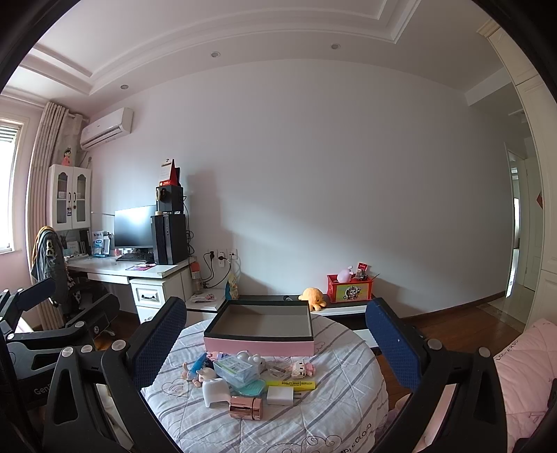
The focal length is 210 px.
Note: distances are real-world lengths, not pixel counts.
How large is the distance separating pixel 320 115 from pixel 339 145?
317 mm

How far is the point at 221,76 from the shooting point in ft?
5.27

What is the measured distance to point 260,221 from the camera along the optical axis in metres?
1.70

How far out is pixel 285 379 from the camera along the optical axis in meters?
0.39

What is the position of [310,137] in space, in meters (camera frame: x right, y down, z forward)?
(0.302, -0.842, 1.623)

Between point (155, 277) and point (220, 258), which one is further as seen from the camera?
point (220, 258)

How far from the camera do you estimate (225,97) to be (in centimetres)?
162.7

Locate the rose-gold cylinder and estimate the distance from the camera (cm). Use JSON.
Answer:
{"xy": [245, 407], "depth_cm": 27.2}

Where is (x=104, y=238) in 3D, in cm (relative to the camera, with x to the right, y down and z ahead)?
(-183.0, -0.4, 178.1)

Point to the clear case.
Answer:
(237,371)

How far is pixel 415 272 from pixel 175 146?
2.48 meters

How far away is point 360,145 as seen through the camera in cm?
160.1

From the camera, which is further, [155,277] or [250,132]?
[250,132]

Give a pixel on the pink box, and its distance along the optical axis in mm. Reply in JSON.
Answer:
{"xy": [259, 345], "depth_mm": 479}

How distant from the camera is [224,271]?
5.648 ft

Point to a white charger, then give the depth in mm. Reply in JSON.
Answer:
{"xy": [280, 394], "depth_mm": 324}

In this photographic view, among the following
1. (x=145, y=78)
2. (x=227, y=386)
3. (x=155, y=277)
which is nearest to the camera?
(x=227, y=386)

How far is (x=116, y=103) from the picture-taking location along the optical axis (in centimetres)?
168.0

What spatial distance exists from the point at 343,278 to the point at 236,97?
179.8 centimetres

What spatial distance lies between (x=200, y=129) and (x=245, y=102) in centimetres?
46.7

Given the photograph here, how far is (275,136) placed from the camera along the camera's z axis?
5.375 ft
